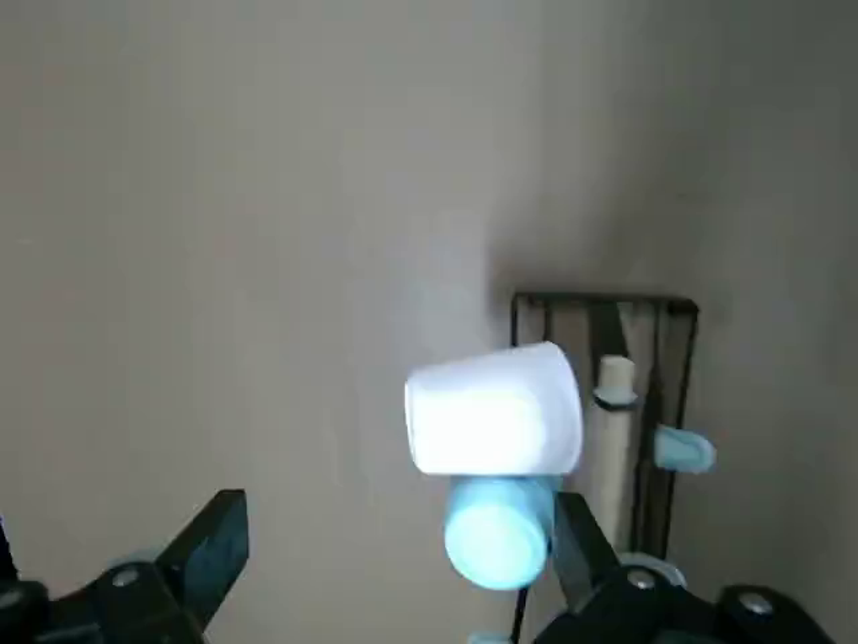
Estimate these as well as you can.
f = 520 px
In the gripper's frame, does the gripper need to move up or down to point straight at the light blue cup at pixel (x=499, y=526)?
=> Down.
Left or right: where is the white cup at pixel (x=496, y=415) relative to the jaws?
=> Right.
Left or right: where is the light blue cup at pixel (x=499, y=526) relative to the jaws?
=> Right.
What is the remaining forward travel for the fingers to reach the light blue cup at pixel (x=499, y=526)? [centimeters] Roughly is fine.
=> 12 centimeters.
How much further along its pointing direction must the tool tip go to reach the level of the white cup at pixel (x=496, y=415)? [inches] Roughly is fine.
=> 4 inches.
